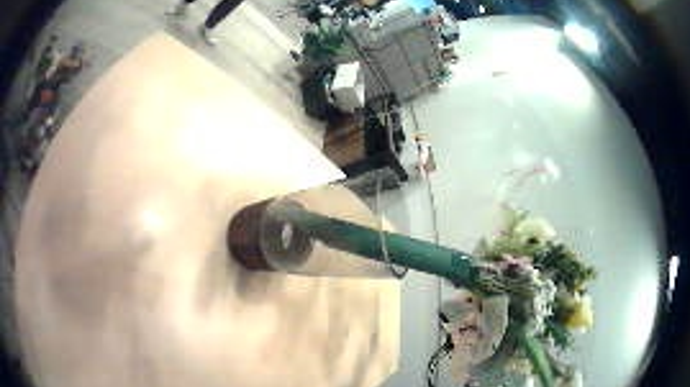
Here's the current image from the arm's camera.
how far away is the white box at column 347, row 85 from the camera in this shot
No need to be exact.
145 cm
